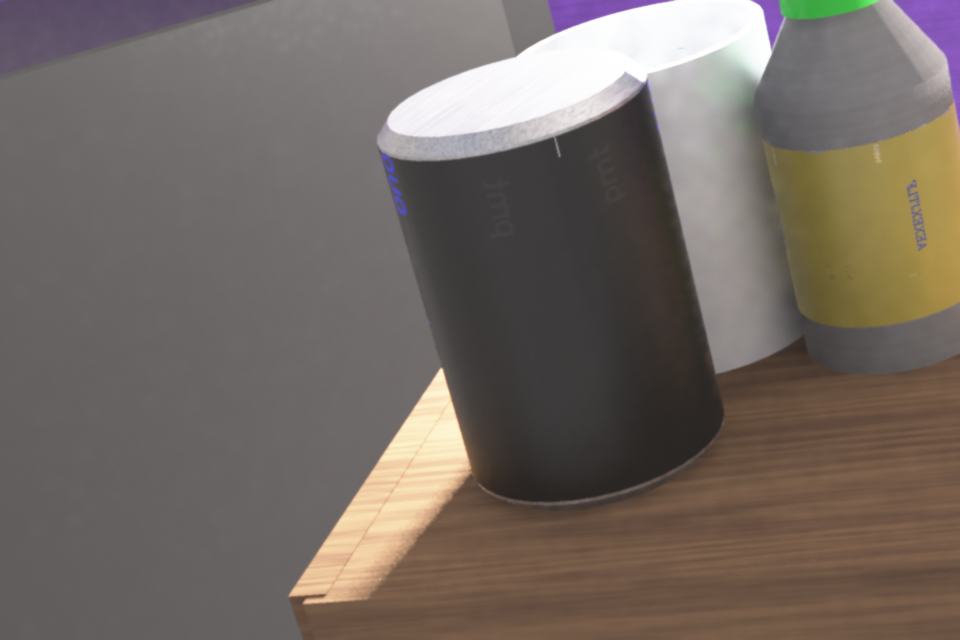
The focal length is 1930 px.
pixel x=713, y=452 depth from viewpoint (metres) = 0.535
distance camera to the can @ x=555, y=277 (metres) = 0.494
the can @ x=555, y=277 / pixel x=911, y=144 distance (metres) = 0.111
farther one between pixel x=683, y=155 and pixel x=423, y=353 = pixel x=423, y=353
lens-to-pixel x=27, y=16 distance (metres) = 2.220
